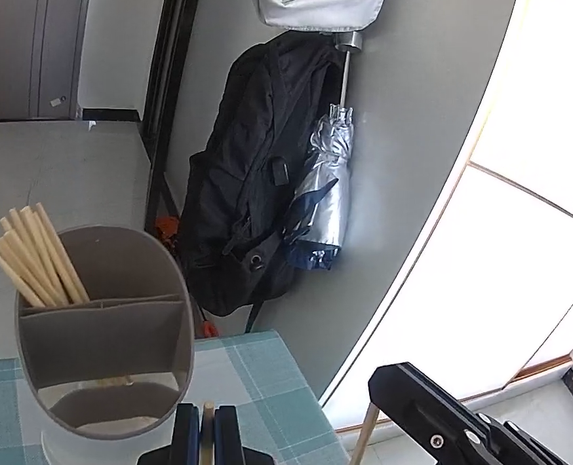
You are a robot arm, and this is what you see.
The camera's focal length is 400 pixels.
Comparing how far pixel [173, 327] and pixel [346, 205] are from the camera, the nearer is pixel [173, 327].
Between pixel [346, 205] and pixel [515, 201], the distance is 0.246 m.
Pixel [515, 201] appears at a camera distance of 0.502 m.
